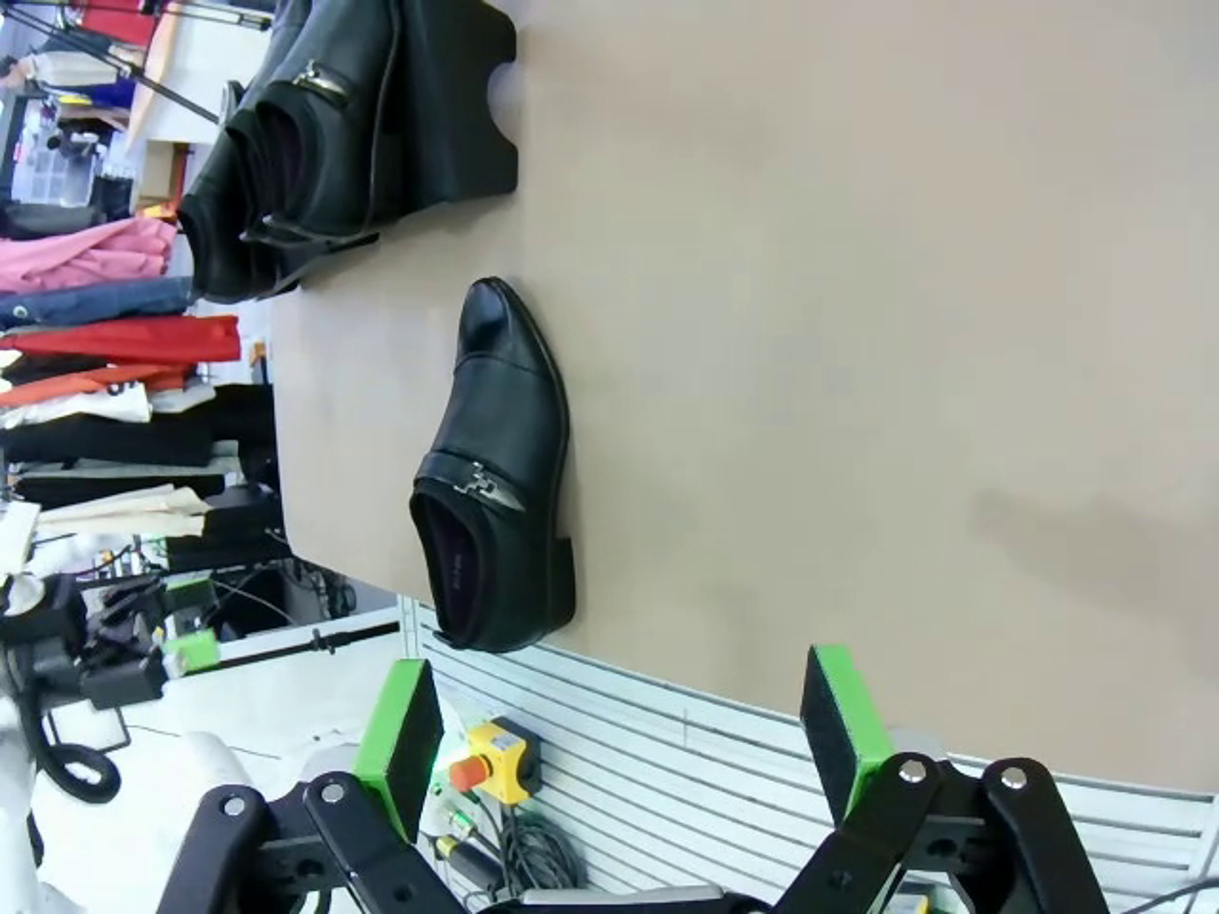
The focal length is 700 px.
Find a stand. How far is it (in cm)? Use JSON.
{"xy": [459, 98], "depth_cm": 46.4}
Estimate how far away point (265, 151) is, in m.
0.470
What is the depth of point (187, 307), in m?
1.653
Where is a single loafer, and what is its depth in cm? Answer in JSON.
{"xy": [492, 478], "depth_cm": 46.1}
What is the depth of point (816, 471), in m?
0.369
